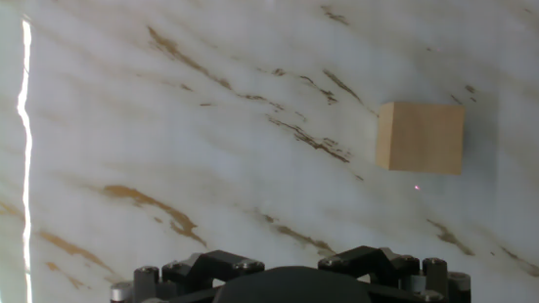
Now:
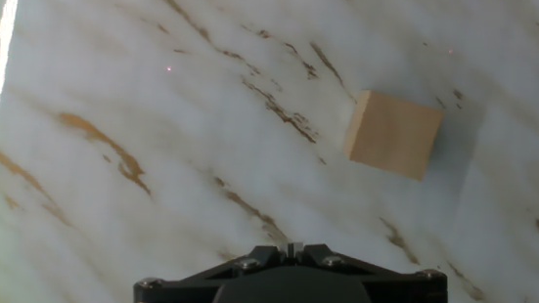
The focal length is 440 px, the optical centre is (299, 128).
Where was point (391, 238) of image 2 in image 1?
[442, 236]
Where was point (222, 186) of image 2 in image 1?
[271, 222]
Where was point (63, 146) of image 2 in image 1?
[113, 217]
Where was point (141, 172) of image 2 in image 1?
[193, 226]
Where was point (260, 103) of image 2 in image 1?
[290, 136]
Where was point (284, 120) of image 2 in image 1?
[315, 147]
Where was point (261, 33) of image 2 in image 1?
[277, 72]
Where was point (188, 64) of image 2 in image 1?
[215, 114]
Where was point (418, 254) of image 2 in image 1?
[470, 246]
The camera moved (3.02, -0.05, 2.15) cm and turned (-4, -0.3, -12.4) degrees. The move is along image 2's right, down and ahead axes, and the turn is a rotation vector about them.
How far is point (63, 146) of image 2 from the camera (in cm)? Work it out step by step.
Match in image 1: (113, 217)
Lens distortion: small
With the camera's turn undone = (113, 217) rotated by (4, 0.3, 12.4) degrees = (106, 144)
Shift in x = 106 - 63 = 43 px
Pixels from centre = 106 - 299 = -193 px
Depth = (focal length * move right - pixels from centre * move ahead) / shift = (440 * 3.02 - (-193) * 2.15) / 43 = (1328.8 - (-414.95)) / 43 = 1743.75 / 43 = 40.6 cm
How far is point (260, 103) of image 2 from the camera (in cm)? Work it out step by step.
Match in image 1: (290, 136)
Lens distortion: small
With the camera's turn undone = (290, 136) rotated by (4, 0.3, 12.4) degrees = (294, 104)
Shift in x = 294 - 260 = 34 px
Pixels from centre = 294 - 299 = -5 px
Depth = (focal length * move right - pixels from centre * move ahead) / shift = (440 * 3.02 - (-5) * 2.15) / 34 = (1328.8 - (-10.75)) / 34 = 1339.55 / 34 = 39.4 cm
